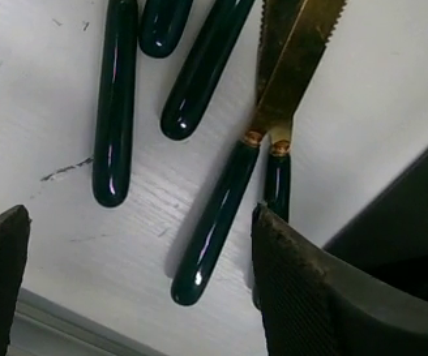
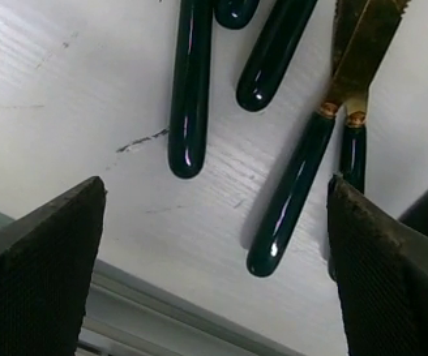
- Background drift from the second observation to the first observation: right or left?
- Left
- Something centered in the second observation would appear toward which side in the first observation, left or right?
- Left
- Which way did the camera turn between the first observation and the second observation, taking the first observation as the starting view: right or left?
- Left
